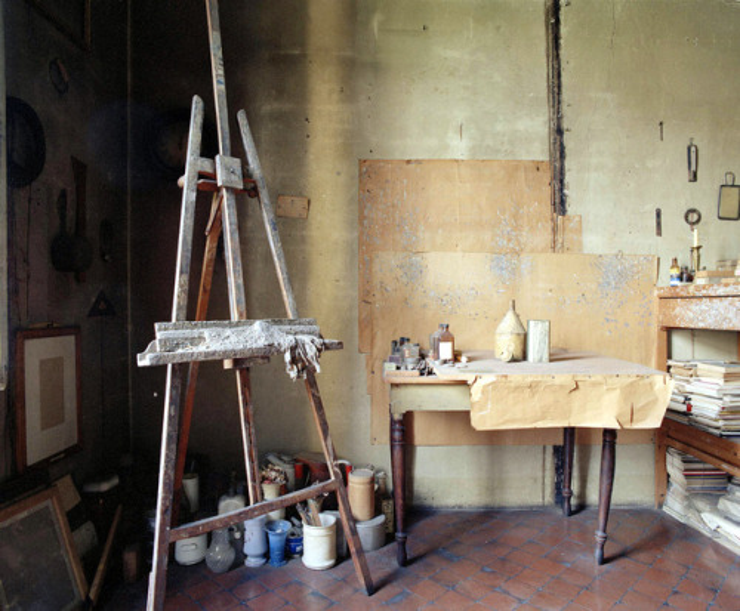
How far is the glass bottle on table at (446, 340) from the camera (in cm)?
255.1
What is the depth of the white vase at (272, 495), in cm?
257.6
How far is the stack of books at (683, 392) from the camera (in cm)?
286.9
